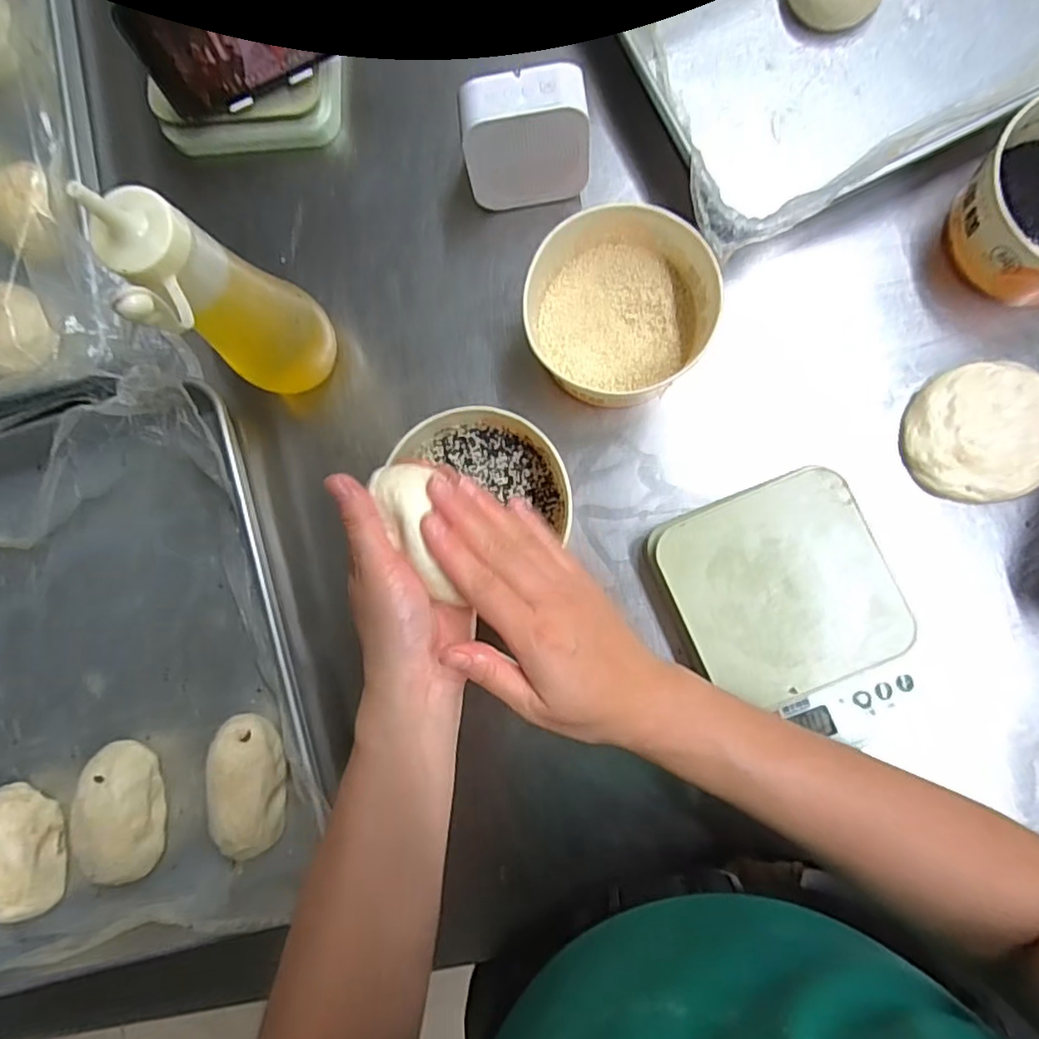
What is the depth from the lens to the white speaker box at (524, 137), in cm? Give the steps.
Opposite edges: (523, 69), (523, 208)
Actual size across the view ≈ 10.2 cm
Apparent size = 208 - 69 = 139 px
Focal length ≈ 610 px
Depth = focal length * actual size / apparent size = 610 * 10.2 / 139 = 44.8 cm
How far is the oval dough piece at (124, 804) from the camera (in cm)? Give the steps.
Opposite edges: (118, 740), (118, 886)
Actual size across the view ≈ 11.1 cm
Apparent size = 886 - 740 = 146 px
Depth = focal length * actual size / apparent size = 610 * 11.1 / 146 = 46.4 cm
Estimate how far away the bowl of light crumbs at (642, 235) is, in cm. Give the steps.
Opposite edges: (623, 204), (623, 408)
Actual size across the view ≈ 14.8 cm
Apparent size = 408 - 204 = 204 px
Depth = focal length * actual size / apparent size = 610 * 14.8 / 204 = 44.3 cm
